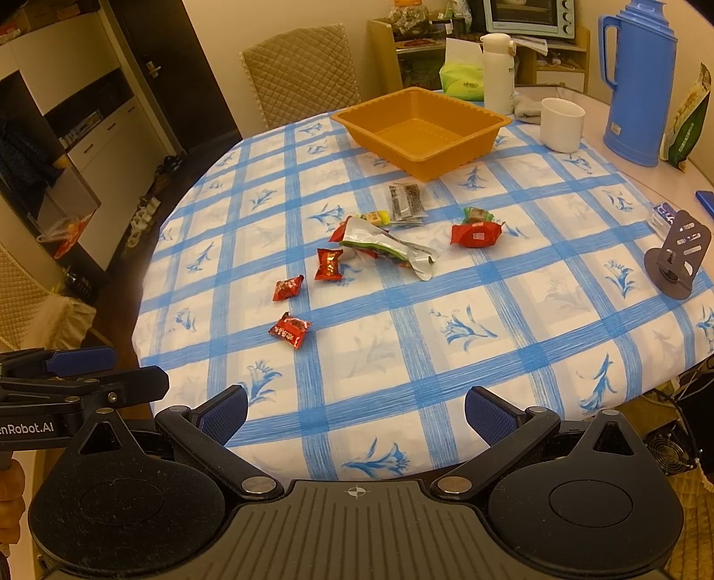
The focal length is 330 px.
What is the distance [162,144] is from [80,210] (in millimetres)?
1324

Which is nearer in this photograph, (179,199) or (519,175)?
(519,175)

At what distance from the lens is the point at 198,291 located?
0.465 meters

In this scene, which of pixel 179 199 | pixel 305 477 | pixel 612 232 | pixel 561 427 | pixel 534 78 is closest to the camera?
pixel 561 427

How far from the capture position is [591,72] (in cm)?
91.9

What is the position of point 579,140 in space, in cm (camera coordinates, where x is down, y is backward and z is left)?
(-30.6, -45.2, -40.7)

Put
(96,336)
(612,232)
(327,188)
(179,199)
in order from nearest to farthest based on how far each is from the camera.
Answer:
1. (612,232)
2. (327,188)
3. (96,336)
4. (179,199)

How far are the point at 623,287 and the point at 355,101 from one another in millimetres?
1314

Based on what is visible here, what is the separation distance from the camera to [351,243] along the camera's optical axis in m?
0.376

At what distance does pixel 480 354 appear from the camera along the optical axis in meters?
0.318

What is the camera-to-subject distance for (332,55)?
3.541ft

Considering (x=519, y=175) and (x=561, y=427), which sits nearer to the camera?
(x=561, y=427)

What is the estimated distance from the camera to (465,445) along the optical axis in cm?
27.6

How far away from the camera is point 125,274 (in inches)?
74.20

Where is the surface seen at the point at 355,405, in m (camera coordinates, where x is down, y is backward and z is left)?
(0.094, -0.316, 0.001)

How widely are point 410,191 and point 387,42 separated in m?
0.959

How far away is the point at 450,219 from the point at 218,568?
0.455 metres

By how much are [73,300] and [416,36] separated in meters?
2.039

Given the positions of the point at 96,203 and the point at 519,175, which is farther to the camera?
the point at 96,203

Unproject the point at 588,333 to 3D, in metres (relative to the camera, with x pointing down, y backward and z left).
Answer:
(0.028, -0.297, -0.251)

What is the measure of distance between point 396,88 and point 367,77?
0.310 m

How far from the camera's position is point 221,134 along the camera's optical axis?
2876 mm

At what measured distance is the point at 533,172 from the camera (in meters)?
0.462
